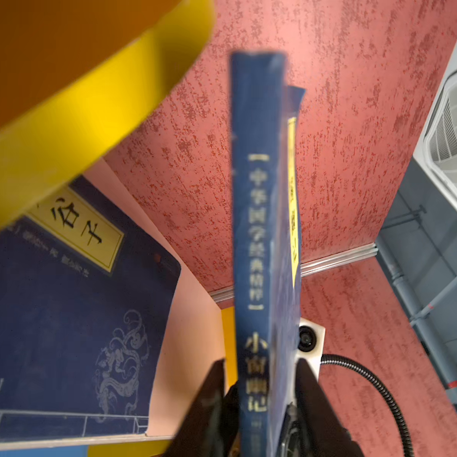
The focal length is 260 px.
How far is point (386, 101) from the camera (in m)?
0.497
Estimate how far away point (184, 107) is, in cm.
42.8
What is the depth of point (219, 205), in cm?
62.6
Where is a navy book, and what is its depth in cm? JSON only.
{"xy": [31, 327], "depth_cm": 12.4}
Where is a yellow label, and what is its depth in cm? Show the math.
Pixel: (63, 213)
Opposite edges: (67, 245), (93, 208)
Apparent span = sqrt((93 - 67)^2 + (245 - 208)^2) = 45 px
Actual span: about 2.8 cm
Depth = focal length * actual span / apparent span = 260 * 2.8 / 45 = 16.2 cm
